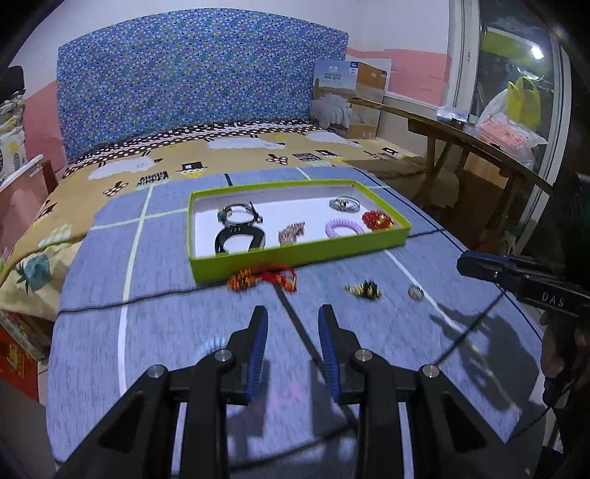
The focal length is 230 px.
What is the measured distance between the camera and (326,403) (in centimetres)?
13.5

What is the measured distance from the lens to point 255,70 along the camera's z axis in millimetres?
1054

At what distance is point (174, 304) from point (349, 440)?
18.5 cm

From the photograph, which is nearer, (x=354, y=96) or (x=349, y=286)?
(x=349, y=286)

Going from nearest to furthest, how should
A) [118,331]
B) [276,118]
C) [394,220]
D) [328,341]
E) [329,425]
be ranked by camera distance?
[328,341]
[329,425]
[118,331]
[394,220]
[276,118]

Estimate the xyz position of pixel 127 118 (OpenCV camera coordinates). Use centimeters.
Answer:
(-93.3, -76.8, 86.3)

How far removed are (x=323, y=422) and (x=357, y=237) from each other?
0.190m

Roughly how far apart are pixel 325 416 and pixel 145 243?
0.275 meters

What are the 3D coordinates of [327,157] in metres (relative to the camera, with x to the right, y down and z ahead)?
(0.142, -0.381, 0.834)

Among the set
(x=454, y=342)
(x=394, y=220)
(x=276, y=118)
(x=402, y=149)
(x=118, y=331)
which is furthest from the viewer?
(x=276, y=118)

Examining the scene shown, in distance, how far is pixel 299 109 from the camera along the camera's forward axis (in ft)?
4.488

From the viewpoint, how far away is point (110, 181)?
0.559m

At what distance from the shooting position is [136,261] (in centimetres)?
22.3

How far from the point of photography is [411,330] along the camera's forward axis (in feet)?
0.621

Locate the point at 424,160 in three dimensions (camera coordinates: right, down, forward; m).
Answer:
(0.703, -0.496, 0.983)

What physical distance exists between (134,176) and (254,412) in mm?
765

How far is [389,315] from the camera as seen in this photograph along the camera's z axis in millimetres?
203

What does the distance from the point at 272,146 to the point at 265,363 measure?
93.4cm

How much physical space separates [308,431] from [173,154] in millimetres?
966

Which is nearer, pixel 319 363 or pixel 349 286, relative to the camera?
pixel 319 363

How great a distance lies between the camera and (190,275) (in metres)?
0.219

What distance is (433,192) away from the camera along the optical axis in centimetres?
91.2

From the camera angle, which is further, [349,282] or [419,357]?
[349,282]
